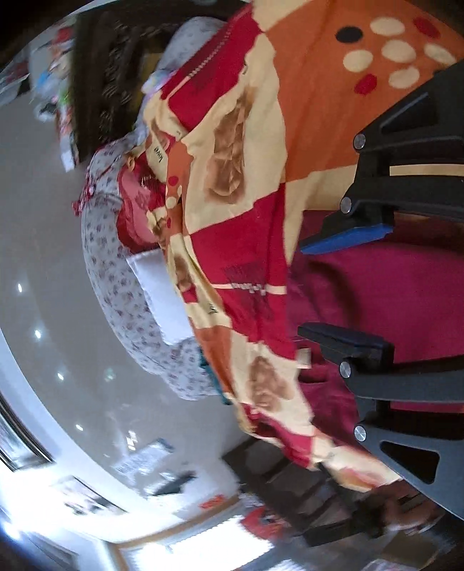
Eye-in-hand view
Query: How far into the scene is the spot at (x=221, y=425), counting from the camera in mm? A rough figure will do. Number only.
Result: 1514
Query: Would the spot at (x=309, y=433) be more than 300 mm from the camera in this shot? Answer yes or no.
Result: yes
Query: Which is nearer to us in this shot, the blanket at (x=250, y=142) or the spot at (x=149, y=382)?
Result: blanket at (x=250, y=142)
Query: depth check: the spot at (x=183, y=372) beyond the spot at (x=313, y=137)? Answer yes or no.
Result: yes
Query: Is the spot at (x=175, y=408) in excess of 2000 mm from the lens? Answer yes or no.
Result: no
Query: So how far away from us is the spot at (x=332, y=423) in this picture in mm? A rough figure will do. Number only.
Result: 323
